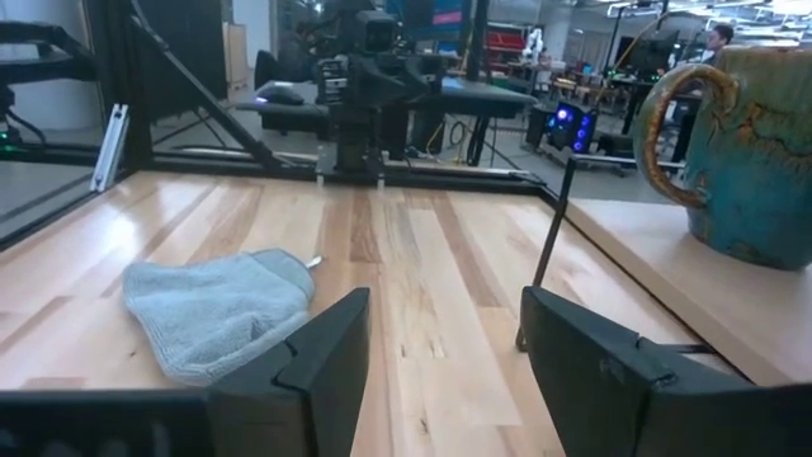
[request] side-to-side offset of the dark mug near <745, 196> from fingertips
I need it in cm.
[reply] Right 17.2 cm
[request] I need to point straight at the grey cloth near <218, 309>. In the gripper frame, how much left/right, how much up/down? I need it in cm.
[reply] Left 17.1 cm, then down 12.9 cm
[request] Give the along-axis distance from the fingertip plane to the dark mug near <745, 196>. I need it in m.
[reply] Approximately 0.118 m
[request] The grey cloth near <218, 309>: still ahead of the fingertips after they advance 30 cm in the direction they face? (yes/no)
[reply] No
